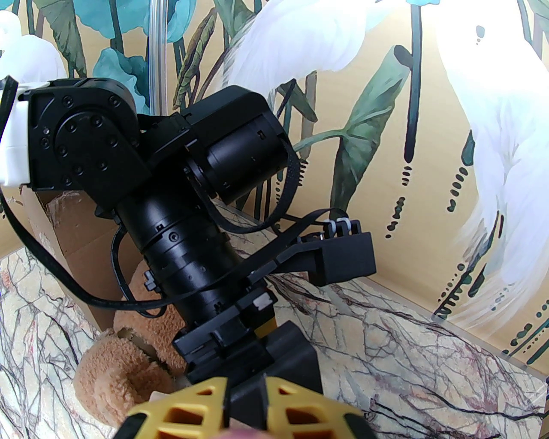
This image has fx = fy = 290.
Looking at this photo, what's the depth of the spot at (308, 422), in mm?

About 70 mm.

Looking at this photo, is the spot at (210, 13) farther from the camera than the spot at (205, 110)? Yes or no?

Yes.

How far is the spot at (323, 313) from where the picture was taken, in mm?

About 422 mm.

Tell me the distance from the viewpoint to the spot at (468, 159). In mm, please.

About 303 mm.

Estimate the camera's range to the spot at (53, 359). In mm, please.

About 306 mm.

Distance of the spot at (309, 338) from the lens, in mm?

About 384 mm.

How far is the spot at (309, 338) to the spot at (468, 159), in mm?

About 350 mm.

